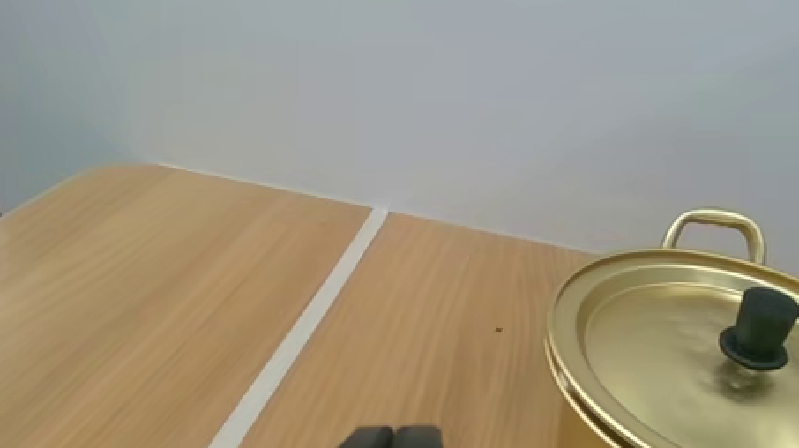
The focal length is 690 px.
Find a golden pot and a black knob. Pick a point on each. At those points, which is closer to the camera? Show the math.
Golden pot: pixel (755, 434), depth: about 24.9 cm
Black knob: pixel (752, 344), depth: about 27.6 cm
Depths: 24.9 < 27.6
Answer: golden pot
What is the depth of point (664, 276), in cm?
33.7
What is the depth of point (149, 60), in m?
0.494
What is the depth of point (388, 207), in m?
0.528
